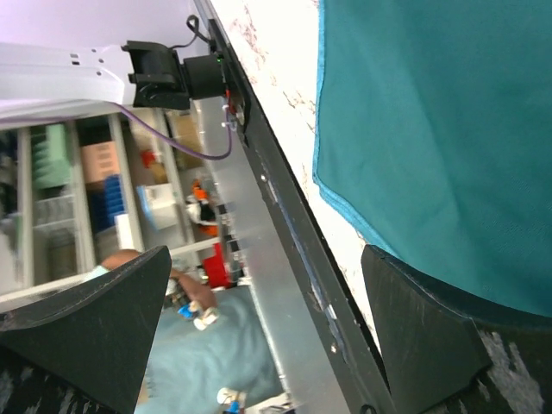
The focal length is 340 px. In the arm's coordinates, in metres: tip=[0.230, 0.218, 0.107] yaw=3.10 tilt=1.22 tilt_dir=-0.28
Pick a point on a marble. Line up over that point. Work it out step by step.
Marble: pixel (272, 34)
Where the gripper would land: (435, 205)
Offset right in the picture ≈ -0.242 m
Offset up in the picture ≈ 0.041 m
Picture right, in the arm's axes = (cos(yaw), sin(yaw)) = (cos(3.10), sin(3.10)) = (-0.999, 0.042)
Picture up, in the arm's axes = (-sin(yaw), cos(yaw)) = (-0.042, -0.999)
Move = offset right × picture right + offset up × picture up = -0.242 × (-0.999, 0.042) + 0.041 × (-0.042, -0.999) = (0.240, -0.051) m
Target = tip + move = (0.230, 0.218) + (0.240, -0.051) = (0.470, 0.167) m
Length of the move = √(0.240² + (-0.051)²) = 0.245 m
Lined up to begin with (within 0.02 m)? 0.245 ≥ 0.02, so no
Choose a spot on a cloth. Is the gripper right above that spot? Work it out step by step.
Cloth: pixel (434, 108)
Where the gripper would land: (435, 205)
Offset right in the picture ≈ -0.016 m
Offset up in the picture ≈ 0.046 m
Picture right, in the arm's axes = (cos(yaw), sin(yaw)) = (cos(3.10), sin(3.10)) = (-0.999, 0.042)
Picture up, in the arm's axes = (-sin(yaw), cos(yaw)) = (-0.042, -0.999)
Move = offset right × picture right + offset up × picture up = -0.016 × (-0.999, 0.042) + 0.046 × (-0.042, -0.999) = (0.014, -0.047) m
Target = tip + move = (0.230, 0.218) + (0.014, -0.047) = (0.244, 0.171) m
Length of the move = √(0.014² + (-0.047)²) = 0.049 m
Lined up (within 0.02 m)? 0.049 ≥ 0.02, so no
